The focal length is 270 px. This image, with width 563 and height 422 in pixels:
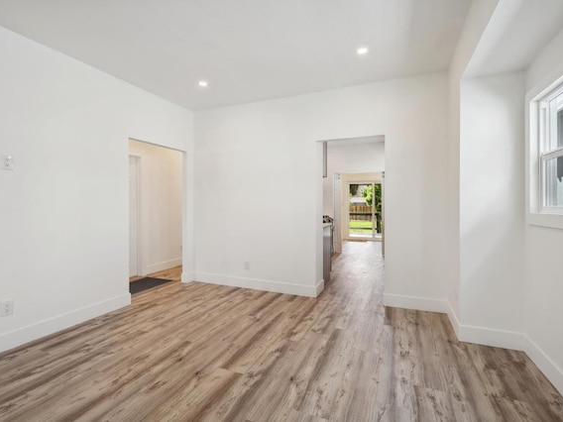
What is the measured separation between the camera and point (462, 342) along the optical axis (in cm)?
252

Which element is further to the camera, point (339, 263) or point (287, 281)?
point (339, 263)

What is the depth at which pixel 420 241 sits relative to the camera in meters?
3.34

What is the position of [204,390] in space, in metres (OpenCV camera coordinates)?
(-0.53, 1.23, 1.87)

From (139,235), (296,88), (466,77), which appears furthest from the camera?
(139,235)

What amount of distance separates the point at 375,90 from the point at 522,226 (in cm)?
221

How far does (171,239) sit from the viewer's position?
573 cm

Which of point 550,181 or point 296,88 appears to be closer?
point 550,181

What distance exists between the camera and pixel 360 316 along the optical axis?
313 centimetres

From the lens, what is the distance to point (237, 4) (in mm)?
2156

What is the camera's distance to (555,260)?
75.6 inches

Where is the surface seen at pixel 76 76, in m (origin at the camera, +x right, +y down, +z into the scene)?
(-2.24, -1.47, 2.99)

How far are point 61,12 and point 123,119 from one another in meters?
1.34

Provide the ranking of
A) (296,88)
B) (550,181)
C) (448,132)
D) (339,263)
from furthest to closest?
1. (339,263)
2. (296,88)
3. (448,132)
4. (550,181)

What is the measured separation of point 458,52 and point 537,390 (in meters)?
2.84

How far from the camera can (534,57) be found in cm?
216

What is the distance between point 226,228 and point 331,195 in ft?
12.5

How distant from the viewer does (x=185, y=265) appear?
15.1ft

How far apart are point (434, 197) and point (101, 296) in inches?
162

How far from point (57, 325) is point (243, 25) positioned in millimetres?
3442

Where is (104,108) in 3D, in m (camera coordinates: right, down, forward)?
(-2.12, -1.23, 3.28)

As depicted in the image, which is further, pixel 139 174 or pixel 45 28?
pixel 139 174

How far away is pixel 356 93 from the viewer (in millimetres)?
3597
